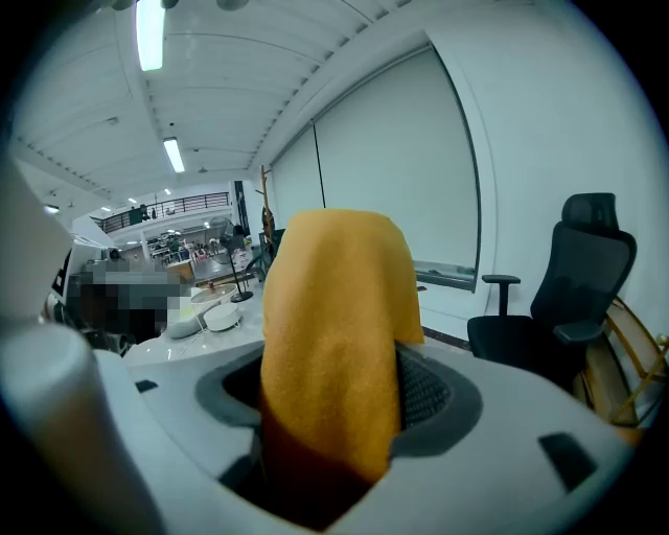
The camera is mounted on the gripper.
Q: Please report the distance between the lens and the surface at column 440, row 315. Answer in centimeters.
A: 104.1 cm
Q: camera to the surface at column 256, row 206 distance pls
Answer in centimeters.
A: 392.2 cm
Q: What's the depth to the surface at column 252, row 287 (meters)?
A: 2.903 m
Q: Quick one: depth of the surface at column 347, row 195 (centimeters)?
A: 170.6 cm
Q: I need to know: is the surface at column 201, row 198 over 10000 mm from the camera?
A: no
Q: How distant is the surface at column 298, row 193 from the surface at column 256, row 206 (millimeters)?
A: 2108 mm
